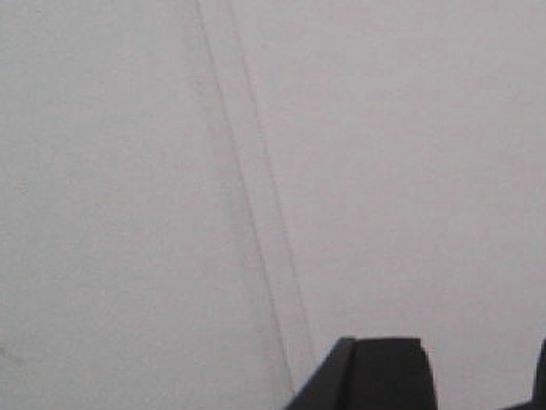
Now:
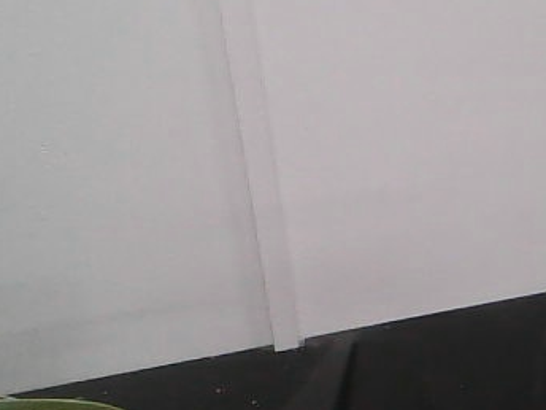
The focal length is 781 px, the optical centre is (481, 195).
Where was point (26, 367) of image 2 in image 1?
out of view
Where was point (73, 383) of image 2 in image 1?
out of view
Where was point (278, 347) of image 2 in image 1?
out of view
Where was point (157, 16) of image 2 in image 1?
[183, 156]
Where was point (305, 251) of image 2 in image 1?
hidden
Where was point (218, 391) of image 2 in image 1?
out of view
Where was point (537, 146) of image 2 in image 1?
out of view
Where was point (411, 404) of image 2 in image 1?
on the gripper
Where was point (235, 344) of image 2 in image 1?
out of view
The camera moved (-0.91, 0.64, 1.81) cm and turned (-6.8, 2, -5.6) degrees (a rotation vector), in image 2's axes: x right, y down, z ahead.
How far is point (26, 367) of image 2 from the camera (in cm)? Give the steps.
In image 1: out of view, so can't triangulate
Depth by eye ≈ 74.4 cm
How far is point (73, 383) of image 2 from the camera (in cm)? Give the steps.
In image 1: out of view, so can't triangulate
Depth by eye ≈ 76.2 cm
